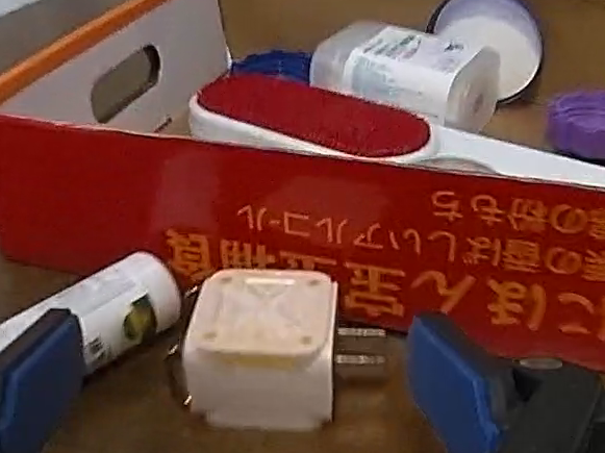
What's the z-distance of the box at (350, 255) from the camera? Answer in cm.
24.2 cm
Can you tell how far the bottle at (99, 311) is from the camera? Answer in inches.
9.5 in
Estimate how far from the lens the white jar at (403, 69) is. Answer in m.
0.366 m
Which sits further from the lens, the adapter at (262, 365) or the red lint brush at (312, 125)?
the red lint brush
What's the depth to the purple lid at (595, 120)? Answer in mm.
348 mm
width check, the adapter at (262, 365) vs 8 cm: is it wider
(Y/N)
N
